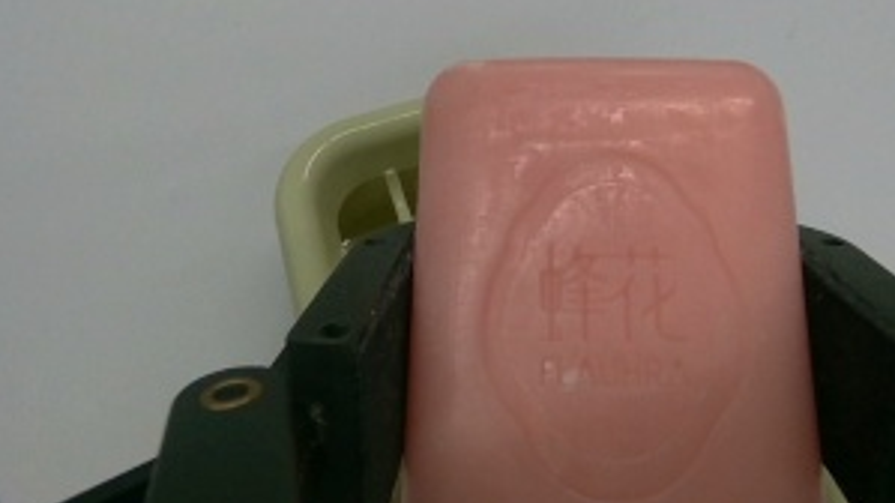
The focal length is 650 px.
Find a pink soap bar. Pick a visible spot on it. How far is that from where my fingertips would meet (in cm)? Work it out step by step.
Where the fingertips would meet: pixel (582, 277), depth ≈ 11.4 cm
Pink soap bar: pixel (612, 465), depth ≈ 7.2 cm
Forward = object depth − fingertip depth = 7.2 − 11.4 = -4.2 cm
Right of the fingertips ≈ 0.0 cm
Down from the fingertips ≈ 1.8 cm
Total distance = √(forward² + right² + down²) = √((-4.2)² + 0.0² + 1.8²) = 4.6 cm
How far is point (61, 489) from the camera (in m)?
0.14
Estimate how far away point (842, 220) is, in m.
0.17
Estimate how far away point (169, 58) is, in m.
0.19
